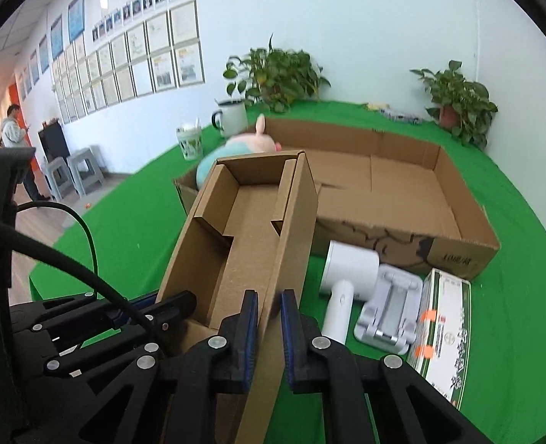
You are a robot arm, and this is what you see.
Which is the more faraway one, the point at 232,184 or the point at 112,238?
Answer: The point at 112,238
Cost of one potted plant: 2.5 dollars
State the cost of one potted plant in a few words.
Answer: 2.5 dollars
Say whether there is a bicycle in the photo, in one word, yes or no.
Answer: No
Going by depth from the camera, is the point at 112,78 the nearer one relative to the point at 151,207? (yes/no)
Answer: No
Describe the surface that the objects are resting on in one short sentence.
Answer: The objects are resting on a bright green tabletop.
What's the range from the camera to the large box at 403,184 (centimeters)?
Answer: 44.2 centimeters
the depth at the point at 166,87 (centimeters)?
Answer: 146.3 centimeters
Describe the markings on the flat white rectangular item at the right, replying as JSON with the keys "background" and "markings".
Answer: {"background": "white", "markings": "black speckles and orange patches"}
